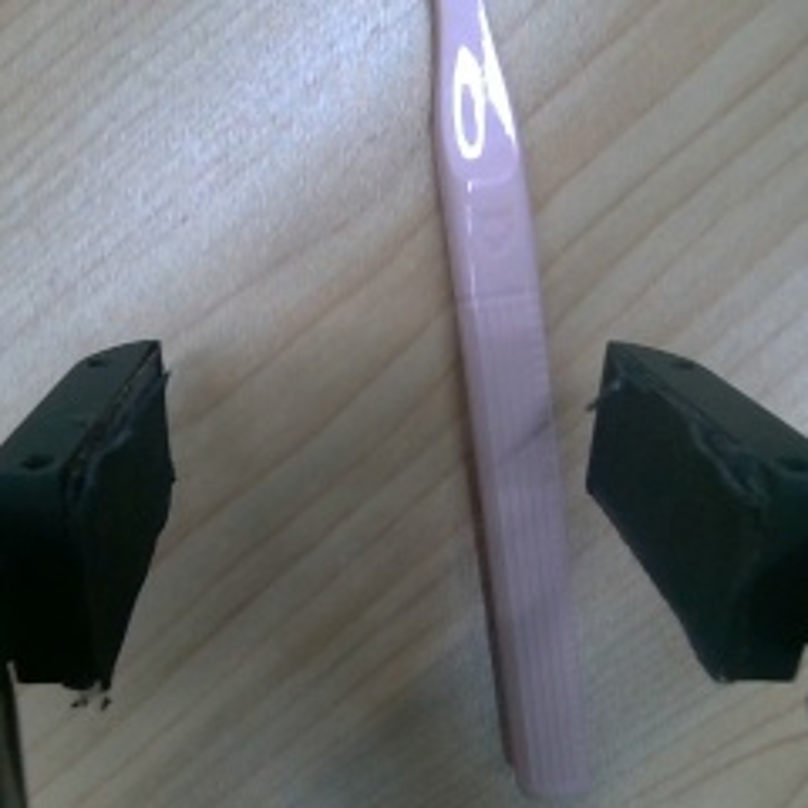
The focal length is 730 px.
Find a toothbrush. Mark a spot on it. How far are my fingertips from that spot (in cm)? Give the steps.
Where the fingertips would meet: at (401, 417), depth ~ 11.2 cm
Toothbrush: at (476, 143), depth ~ 10.6 cm
Ahead = object depth - fingertip depth = 10.6 - 11.2 = -0.6 cm
Right of the fingertips ~ 1.0 cm
Down from the fingertips ~ -4.0 cm
Total distance = sqrt(ahead**2 + right**2 + down**2) = sqrt((-0.6)**2 + 1.0**2 + (-4.0)**2) = 4.2 cm
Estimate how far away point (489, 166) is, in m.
0.106
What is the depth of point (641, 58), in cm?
11.1
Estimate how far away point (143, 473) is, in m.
0.089
